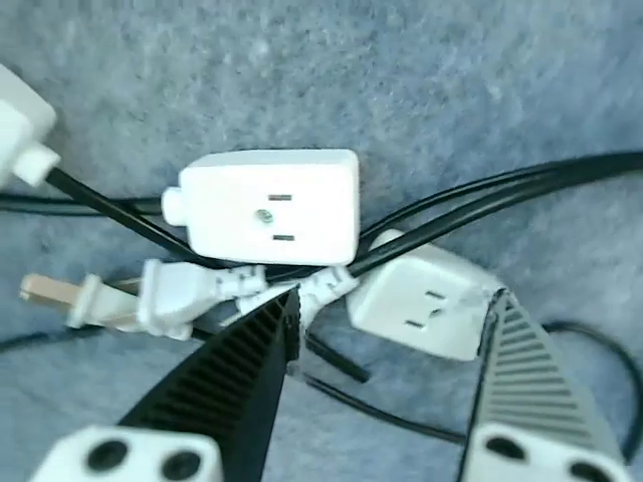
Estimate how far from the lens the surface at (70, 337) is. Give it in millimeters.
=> 187 mm
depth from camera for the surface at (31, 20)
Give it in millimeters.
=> 141 mm
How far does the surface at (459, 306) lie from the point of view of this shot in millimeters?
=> 149 mm
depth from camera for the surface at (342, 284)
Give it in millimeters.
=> 150 mm
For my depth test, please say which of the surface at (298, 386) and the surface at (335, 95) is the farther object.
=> the surface at (298, 386)
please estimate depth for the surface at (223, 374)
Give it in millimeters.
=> 98 mm
